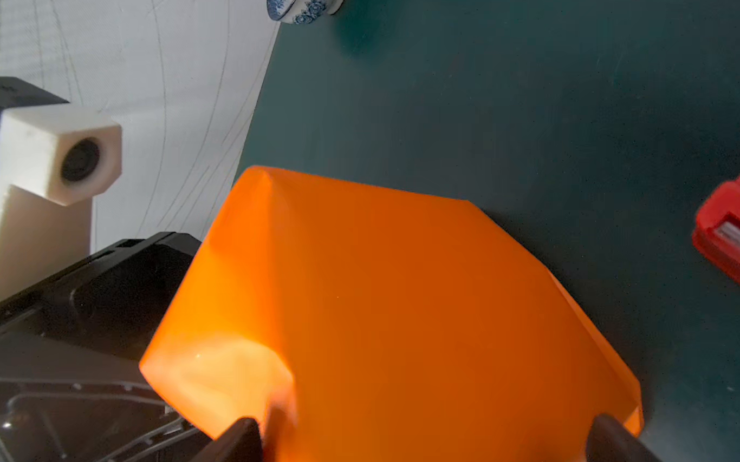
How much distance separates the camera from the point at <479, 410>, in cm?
10.8 cm
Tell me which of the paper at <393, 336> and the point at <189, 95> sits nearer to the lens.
the paper at <393, 336>
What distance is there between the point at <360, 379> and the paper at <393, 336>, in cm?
1.8 cm
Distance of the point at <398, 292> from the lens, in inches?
5.1 in
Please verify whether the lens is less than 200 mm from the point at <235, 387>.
yes
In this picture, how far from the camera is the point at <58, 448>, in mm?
152 mm
